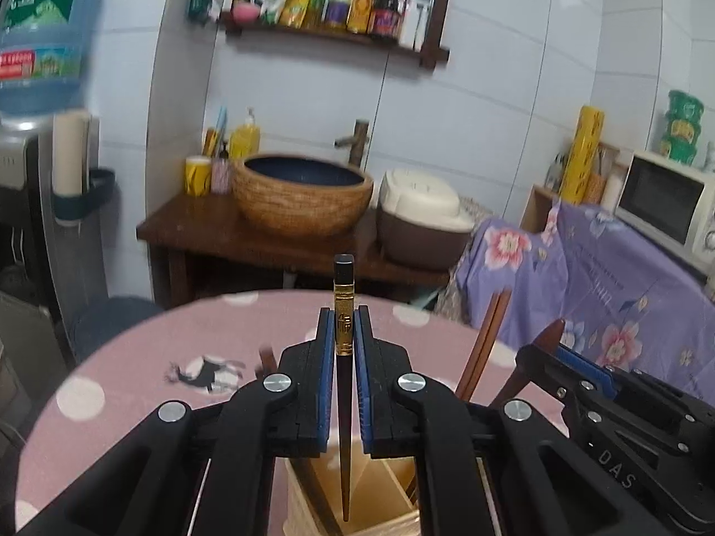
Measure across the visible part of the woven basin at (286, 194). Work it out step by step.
Physical span ≈ 34.4 cm
Edge pixels: (232, 187), (366, 206)
Apparent span = sqrt((366 - 232)^2 + (206 - 187)^2) = 135 px
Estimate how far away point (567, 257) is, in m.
0.958
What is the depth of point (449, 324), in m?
0.612
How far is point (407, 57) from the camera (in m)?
1.047
